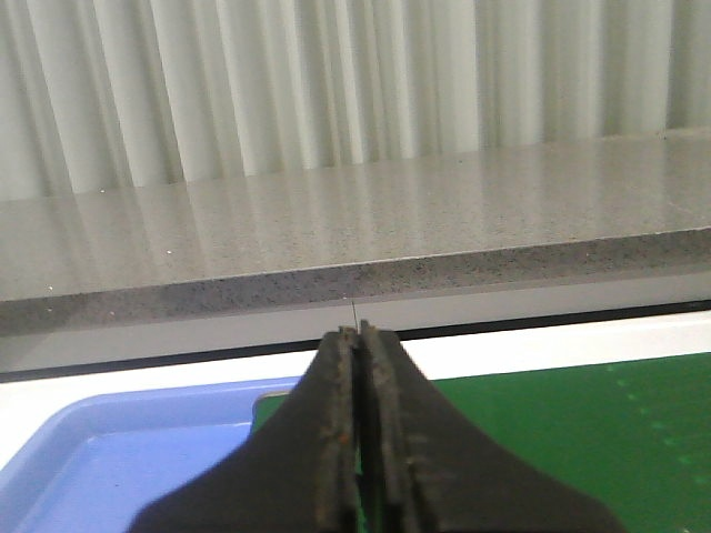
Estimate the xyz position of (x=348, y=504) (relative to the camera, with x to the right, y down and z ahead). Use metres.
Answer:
(-0.001, 0.031, 0.065)

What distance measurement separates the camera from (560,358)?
1.708ft

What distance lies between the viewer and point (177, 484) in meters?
0.419

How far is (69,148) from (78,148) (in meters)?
0.016

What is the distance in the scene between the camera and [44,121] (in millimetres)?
1047

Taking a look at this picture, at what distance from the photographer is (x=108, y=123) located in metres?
1.049

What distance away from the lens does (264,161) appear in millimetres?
1059

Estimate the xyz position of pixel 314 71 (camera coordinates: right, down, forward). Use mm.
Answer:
(-77, -317, 1016)

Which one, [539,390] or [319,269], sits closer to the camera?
[539,390]

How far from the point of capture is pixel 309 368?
0.336ft

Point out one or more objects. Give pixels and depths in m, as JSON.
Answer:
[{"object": "blue tray", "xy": [123, 455], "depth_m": 0.459}]

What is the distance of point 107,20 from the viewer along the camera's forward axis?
0.985 meters

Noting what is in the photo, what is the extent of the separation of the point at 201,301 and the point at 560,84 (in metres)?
0.843

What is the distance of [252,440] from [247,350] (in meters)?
0.551

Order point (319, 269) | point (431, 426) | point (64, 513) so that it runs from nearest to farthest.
point (431, 426) < point (64, 513) < point (319, 269)

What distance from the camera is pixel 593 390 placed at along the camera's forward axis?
360 millimetres

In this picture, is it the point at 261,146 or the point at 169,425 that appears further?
the point at 261,146

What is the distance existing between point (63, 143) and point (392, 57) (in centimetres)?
64.7
